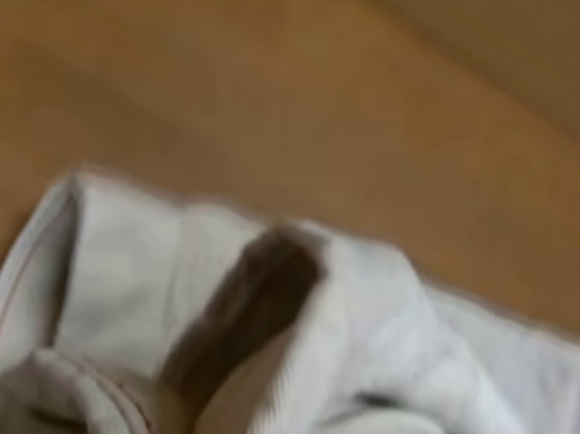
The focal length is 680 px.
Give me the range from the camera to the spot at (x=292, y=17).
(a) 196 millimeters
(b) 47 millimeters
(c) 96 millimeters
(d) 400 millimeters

(d) 400 millimeters

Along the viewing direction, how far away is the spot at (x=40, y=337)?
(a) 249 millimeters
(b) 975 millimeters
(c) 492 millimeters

(a) 249 millimeters

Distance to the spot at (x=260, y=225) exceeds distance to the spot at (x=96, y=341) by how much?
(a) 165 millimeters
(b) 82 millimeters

(b) 82 millimeters

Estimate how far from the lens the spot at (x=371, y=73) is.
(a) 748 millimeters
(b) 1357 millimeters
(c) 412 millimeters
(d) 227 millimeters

(c) 412 millimeters

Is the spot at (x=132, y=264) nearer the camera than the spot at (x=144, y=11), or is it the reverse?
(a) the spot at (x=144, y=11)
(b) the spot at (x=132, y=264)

(b) the spot at (x=132, y=264)

